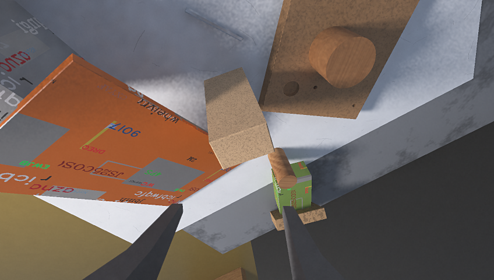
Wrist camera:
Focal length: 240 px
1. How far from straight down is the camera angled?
39 deg
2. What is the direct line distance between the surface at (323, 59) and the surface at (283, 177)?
15.4 centimeters
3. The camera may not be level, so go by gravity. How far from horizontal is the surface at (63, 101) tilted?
24 deg
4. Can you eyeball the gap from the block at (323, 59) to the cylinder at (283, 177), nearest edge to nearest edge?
7.0 centimeters
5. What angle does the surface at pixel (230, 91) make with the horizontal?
90 deg
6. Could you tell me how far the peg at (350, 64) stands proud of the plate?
4.3 centimeters
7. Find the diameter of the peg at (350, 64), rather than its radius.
4.9 centimeters
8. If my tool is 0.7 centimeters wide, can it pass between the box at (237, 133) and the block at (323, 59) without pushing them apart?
yes
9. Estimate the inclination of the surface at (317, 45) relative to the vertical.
0 deg
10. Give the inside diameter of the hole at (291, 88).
1.9 centimeters
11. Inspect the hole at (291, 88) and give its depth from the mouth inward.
0.6 centimeters
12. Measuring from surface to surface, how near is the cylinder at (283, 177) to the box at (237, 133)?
10.5 centimeters
